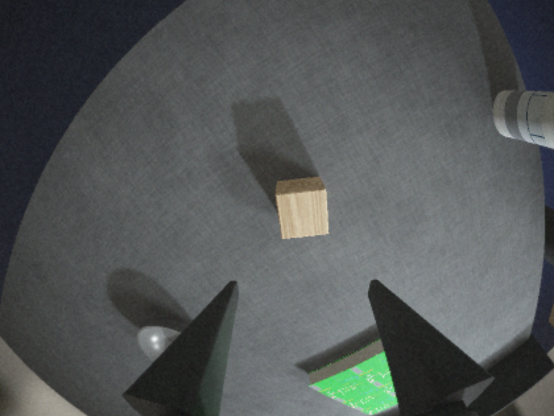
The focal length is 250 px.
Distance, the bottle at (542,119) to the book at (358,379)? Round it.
Measured point to point, the bottle at (542,119) and the book at (358,379) are 38cm apart.
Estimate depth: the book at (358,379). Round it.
From where the picture was taken, the book at (358,379) is about 29cm away.
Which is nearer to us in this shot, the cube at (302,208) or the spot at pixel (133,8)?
Depth-wise, of the cube at (302,208) and the spot at pixel (133,8), the nearer is the cube at (302,208).
